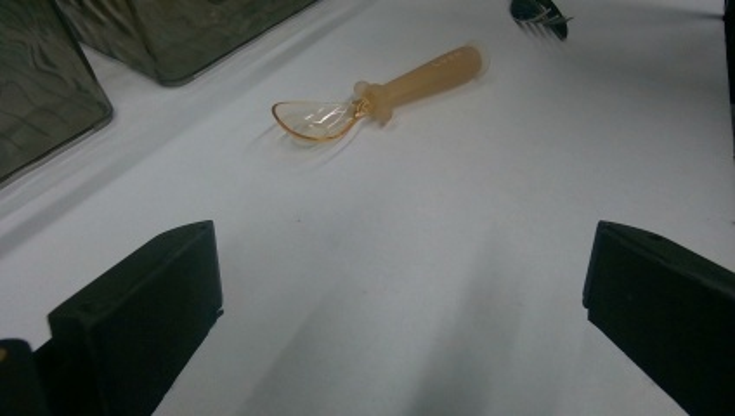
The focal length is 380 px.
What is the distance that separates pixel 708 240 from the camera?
0.159 m

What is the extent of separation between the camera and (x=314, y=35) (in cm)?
23.7

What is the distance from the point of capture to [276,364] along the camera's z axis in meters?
0.117

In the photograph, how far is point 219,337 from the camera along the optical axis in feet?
0.395

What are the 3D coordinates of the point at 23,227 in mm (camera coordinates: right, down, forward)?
(-129, 7, 140)

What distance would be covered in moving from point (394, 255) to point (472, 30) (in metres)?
0.190

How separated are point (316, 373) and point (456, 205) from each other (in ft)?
0.288

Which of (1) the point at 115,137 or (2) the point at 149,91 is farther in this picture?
(2) the point at 149,91

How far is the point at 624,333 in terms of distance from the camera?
2.69 inches

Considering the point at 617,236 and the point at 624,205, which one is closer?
the point at 617,236

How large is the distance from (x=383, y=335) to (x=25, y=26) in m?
0.168

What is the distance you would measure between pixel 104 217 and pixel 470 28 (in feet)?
0.795

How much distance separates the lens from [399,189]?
16.4cm

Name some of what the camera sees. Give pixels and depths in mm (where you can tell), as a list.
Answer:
- dark fork [539, 16]
- amber plastic spoon [373, 96]: 184 mm

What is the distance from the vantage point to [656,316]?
6.2 centimetres

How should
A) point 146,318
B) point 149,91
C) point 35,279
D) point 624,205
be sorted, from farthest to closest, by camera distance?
point 149,91 > point 624,205 > point 35,279 > point 146,318

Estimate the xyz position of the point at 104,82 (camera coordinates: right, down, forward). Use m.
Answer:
(-0.137, -0.066, 0.195)

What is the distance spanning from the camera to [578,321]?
0.435ft
